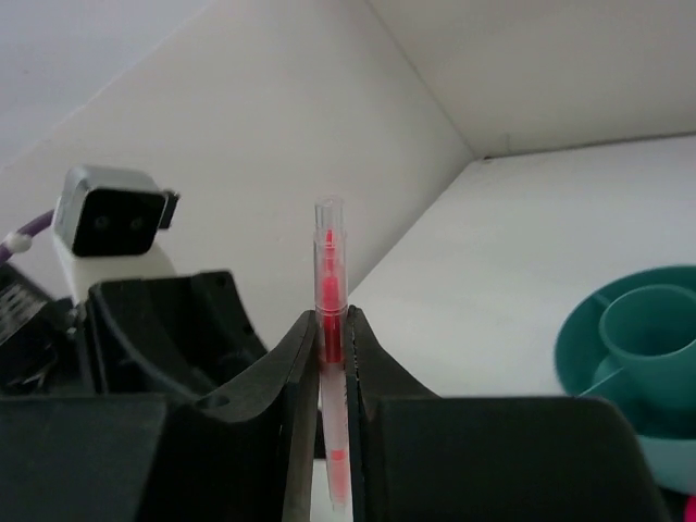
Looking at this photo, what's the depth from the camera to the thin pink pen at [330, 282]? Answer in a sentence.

From the lens, the thin pink pen at [330, 282] is about 0.128 m away.

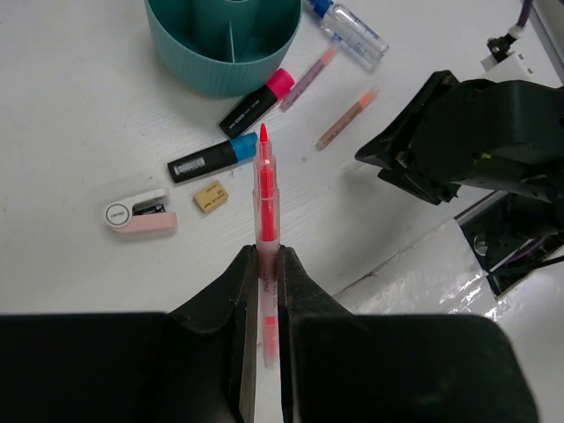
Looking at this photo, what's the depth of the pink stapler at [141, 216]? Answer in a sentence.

From the lens, the pink stapler at [141, 216] is about 0.339 m away.

